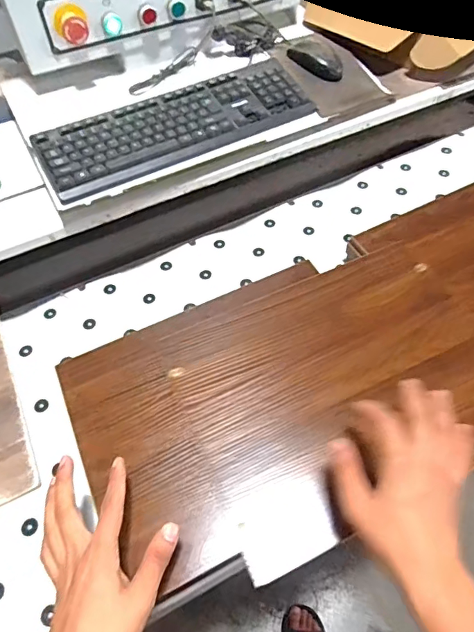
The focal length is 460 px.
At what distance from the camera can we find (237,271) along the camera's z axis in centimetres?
75.8

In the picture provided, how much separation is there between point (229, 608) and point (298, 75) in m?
1.410

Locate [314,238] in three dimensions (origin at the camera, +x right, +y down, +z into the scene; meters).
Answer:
(0.134, -0.132, 0.784)

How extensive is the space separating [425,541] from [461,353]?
274 mm

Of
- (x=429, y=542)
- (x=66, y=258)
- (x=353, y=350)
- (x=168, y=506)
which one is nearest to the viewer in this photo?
(x=429, y=542)

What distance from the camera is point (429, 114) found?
1.302 m

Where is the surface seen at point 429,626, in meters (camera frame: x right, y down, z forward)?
(0.142, 0.229, 0.338)

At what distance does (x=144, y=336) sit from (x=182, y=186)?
25.6 cm

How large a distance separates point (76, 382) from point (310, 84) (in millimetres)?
623

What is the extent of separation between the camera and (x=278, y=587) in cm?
134.0

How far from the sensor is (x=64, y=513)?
1.380 feet

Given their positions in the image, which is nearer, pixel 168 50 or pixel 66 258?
pixel 168 50

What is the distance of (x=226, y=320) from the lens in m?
0.601

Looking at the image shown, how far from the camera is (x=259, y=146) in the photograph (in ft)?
2.340

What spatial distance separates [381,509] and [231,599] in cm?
121.1

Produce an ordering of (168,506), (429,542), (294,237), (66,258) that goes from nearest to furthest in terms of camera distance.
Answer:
(429,542) → (168,506) → (294,237) → (66,258)

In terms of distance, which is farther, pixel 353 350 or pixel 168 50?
pixel 168 50

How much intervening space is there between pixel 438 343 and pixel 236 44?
1.979ft

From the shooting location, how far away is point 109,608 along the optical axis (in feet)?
1.212

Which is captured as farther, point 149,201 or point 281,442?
point 149,201

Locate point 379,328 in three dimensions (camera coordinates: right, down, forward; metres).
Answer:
(0.180, 0.015, 0.577)

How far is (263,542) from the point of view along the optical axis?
18.12 inches

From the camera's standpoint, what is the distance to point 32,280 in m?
1.097
